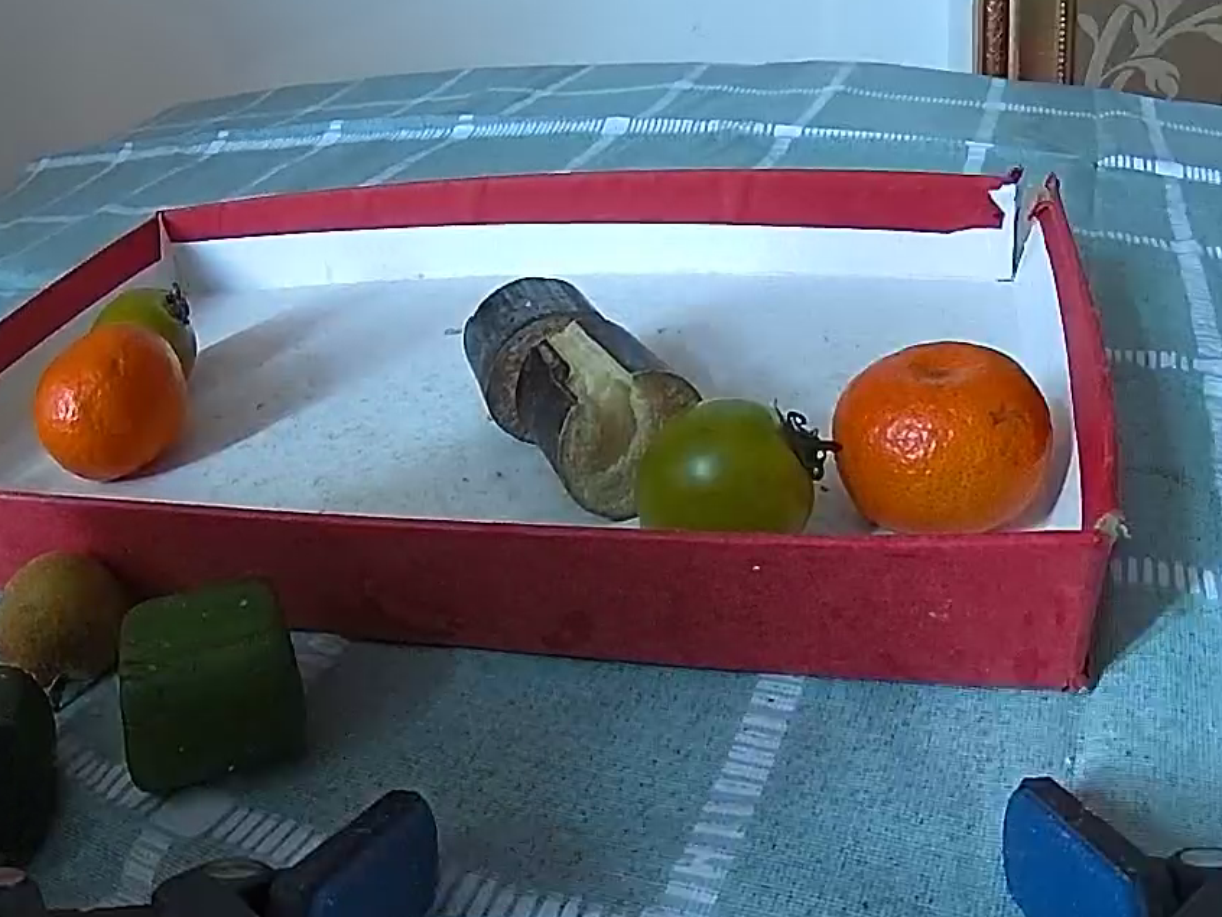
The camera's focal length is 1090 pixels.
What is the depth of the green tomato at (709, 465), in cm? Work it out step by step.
Actual size ≈ 3.1 cm
Edges: (640, 465), (803, 465)
Apparent size = 803 - 640 = 163 px
Distance = focal length × actual size / apparent size = 1090 × 3.1 / 163 = 20.7 cm
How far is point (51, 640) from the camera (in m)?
0.186
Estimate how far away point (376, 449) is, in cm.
26.3
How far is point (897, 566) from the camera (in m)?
0.172
